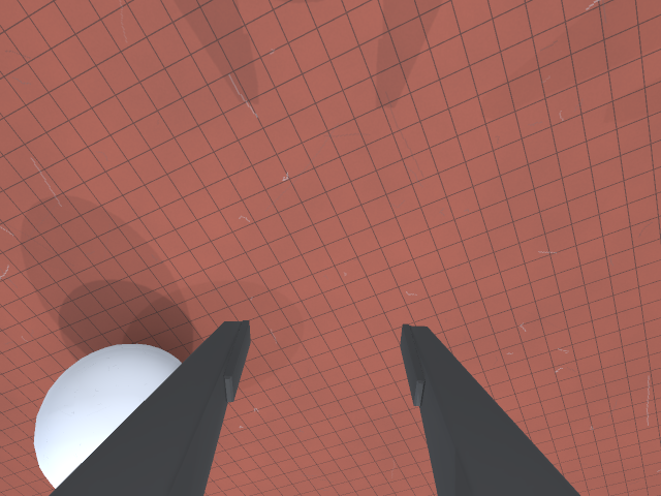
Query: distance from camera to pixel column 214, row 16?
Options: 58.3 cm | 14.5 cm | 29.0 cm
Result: 14.5 cm
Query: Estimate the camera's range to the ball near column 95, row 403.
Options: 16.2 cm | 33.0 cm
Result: 16.2 cm
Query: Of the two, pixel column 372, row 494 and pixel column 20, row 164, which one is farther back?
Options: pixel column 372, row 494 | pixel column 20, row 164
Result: pixel column 372, row 494
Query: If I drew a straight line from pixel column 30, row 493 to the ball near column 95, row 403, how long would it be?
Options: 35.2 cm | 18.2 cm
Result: 18.2 cm
